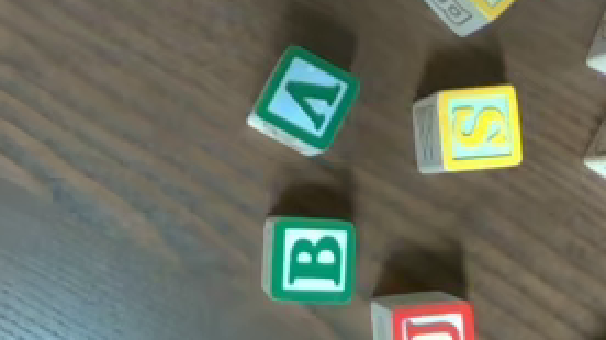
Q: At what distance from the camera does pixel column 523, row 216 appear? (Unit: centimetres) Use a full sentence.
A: From the viewpoint of this photo, pixel column 523, row 216 is 30.9 cm away.
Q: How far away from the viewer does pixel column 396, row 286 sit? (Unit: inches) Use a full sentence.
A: Measured from the camera, pixel column 396, row 286 is 11.7 in away.
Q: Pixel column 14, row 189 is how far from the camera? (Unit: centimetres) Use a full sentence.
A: From the viewpoint of this photo, pixel column 14, row 189 is 27.4 cm away.
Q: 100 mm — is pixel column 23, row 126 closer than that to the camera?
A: no
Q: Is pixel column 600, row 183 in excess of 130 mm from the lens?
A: yes
